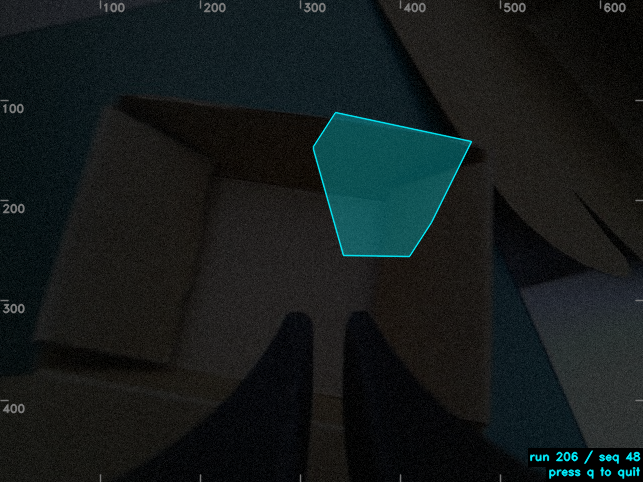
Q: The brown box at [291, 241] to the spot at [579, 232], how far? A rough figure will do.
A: approx. 25 centimeters
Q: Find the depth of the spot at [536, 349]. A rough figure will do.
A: approx. 41 centimeters
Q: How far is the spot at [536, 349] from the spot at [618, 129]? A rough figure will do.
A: approx. 23 centimeters
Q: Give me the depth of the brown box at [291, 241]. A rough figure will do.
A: approx. 43 centimeters
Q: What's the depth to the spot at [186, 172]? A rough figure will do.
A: approx. 39 centimeters
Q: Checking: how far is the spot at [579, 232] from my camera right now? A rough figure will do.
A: approx. 44 centimeters
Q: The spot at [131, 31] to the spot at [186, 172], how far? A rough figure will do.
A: approx. 23 centimeters
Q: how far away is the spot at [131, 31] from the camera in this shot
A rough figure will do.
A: approx. 53 centimeters
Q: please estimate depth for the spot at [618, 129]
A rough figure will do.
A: approx. 48 centimeters
